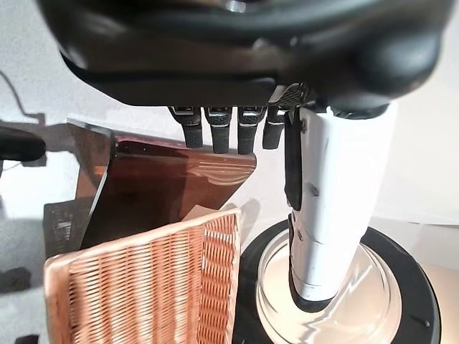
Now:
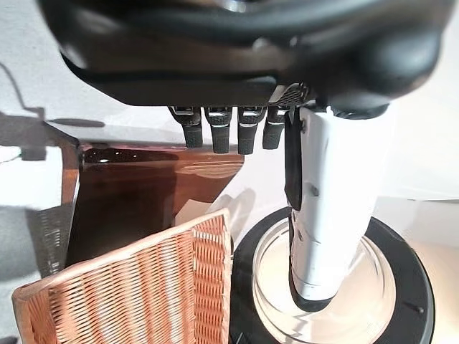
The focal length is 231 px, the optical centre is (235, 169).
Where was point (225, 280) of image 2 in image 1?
[232, 281]
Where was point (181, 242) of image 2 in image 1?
[193, 239]
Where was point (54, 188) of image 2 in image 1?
[70, 183]
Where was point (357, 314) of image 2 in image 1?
[362, 326]
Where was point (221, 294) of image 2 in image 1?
[228, 295]
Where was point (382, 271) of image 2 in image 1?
[388, 285]
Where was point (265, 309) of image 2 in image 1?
[268, 316]
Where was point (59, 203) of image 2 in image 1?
[73, 197]
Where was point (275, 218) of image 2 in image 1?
[280, 227]
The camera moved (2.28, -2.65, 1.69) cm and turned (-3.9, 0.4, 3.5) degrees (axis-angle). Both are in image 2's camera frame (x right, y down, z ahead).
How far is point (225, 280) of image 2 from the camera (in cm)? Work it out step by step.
In image 1: (232, 281)
Lens distortion: small
Corrected for the turn = (232, 281) rotated by (3.9, -0.4, -3.5) degrees = (237, 262)
Parallax in y = 262 - 280 = -18 px
Pixels from centre = 262 - 169 = 93 px
Depth = (focal length × move down - pixels from centre × move ahead) / parallax = (231 × (-2.65) - 93 × 1.69) / (-18) = (-612.15 - 157.17) / (-18) = -769.32 / (-18) = 42.7 cm
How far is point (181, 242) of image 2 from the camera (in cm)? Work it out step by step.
In image 1: (193, 239)
Lens distortion: small
Corrected for the turn = (193, 239) rotated by (3.9, -0.4, -3.5) degrees = (196, 225)
Parallax in y = 225 - 242 = -17 px
Pixels from centre = 225 - 169 = 56 px
Depth = (focal length × move down - pixels from centre × move ahead) / parallax = (231 × (-2.65) - 56 × 1.69) / (-17) = (-612.15 - 94.64) / (-17) = -706.79 / (-17) = 41.6 cm
